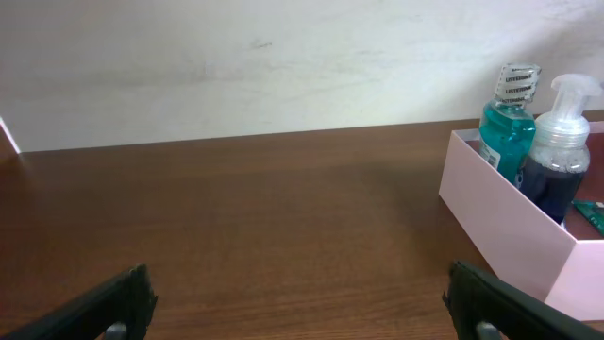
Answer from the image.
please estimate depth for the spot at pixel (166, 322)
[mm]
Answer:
It's about 273 mm away.
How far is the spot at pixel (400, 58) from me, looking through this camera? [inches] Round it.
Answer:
Somewhere near 22 in.
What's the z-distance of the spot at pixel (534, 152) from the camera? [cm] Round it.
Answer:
29 cm from the camera.
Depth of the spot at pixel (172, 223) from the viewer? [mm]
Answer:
393 mm from the camera.
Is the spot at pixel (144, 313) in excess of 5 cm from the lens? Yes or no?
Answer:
Yes.
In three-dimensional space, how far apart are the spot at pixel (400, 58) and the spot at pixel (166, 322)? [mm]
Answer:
Estimated: 545 mm.
